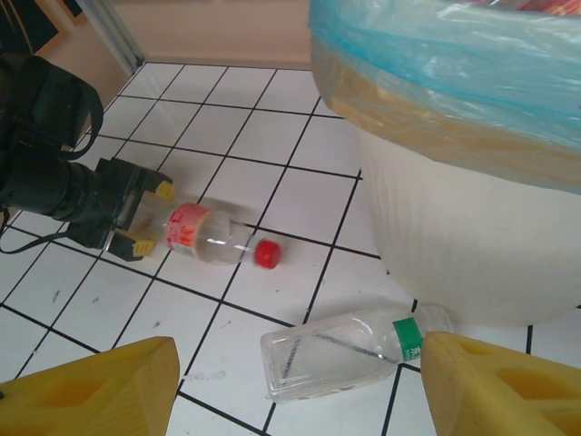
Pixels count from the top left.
Which of the two, the point at (x=121, y=316) or the point at (x=44, y=162), is further from the camera?
the point at (x=121, y=316)
Compute the norm of the vector from the bin @ (x=472, y=236) to the green label @ (x=408, y=338).
roughly 0.134 m
Work out how far the green label @ (x=408, y=338) is from the camera's viewpoint.
roughly 0.298 m
